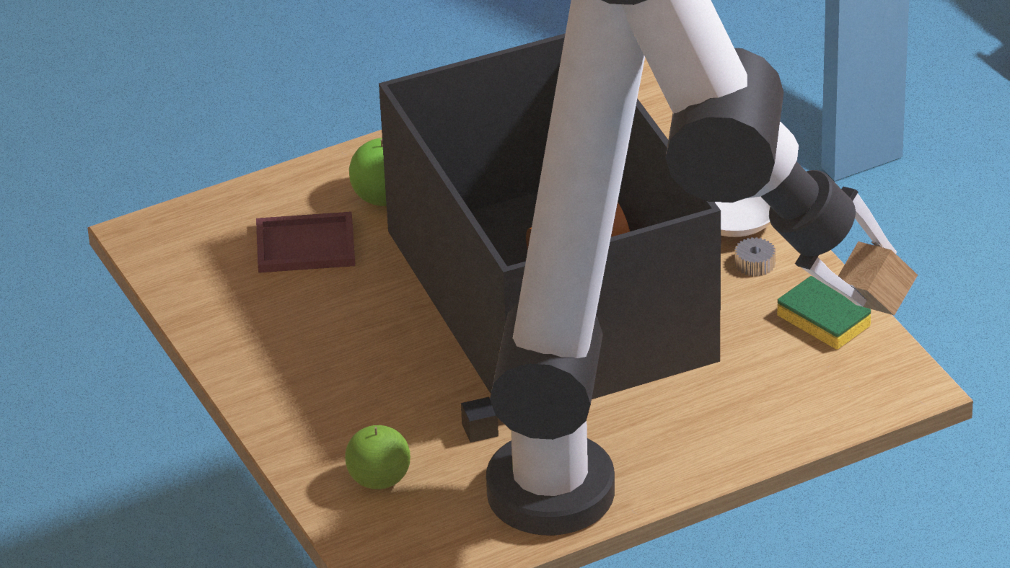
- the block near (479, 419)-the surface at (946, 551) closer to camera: The block near (479, 419)
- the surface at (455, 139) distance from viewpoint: 463 cm
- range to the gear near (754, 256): 459 cm
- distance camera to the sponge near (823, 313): 450 cm
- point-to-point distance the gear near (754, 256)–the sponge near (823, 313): 13 cm
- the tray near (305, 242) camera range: 467 cm
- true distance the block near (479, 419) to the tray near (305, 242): 42 cm
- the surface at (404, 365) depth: 449 cm
